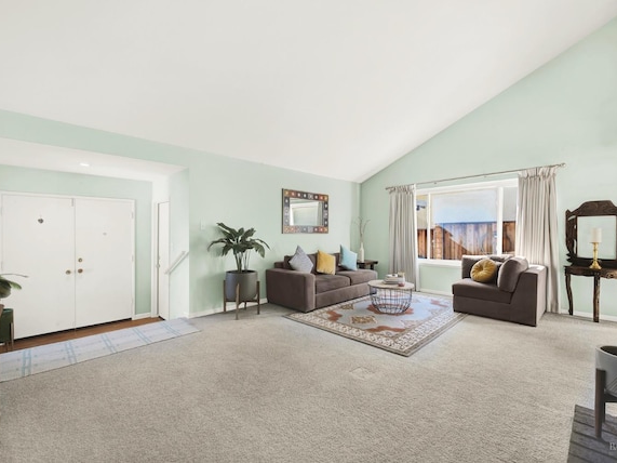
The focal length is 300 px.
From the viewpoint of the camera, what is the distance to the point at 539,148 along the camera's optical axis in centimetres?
484

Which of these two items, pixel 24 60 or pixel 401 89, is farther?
pixel 401 89

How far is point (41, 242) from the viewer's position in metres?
4.14

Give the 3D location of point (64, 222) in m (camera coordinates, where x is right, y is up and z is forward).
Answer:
(-3.60, 0.14, 4.32)

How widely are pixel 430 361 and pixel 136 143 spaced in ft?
13.7

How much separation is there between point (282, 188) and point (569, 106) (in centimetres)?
463

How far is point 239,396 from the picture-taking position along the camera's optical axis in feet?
7.44

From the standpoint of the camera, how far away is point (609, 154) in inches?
169

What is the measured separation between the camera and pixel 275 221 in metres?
5.38

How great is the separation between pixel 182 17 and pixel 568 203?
5.57 m

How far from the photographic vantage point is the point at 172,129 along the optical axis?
3755mm

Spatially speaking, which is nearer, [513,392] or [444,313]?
[513,392]

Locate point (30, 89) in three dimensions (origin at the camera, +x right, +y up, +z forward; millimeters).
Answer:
(-2572, 1314, 2706)

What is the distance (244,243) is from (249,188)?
1.07 m

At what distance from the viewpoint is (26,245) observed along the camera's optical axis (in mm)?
4013

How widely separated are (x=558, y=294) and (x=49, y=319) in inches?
297

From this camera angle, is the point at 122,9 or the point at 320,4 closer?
the point at 122,9

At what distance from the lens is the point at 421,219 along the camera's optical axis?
20.8 ft

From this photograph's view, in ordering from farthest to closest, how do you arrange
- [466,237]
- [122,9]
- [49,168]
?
[466,237]
[49,168]
[122,9]

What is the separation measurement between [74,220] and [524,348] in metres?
6.08

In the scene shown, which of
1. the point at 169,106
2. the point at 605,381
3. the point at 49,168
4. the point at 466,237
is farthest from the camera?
the point at 466,237

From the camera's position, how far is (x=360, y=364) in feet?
9.23

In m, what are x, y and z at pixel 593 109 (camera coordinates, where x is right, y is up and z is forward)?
(4.09, 1.75, 4.41)
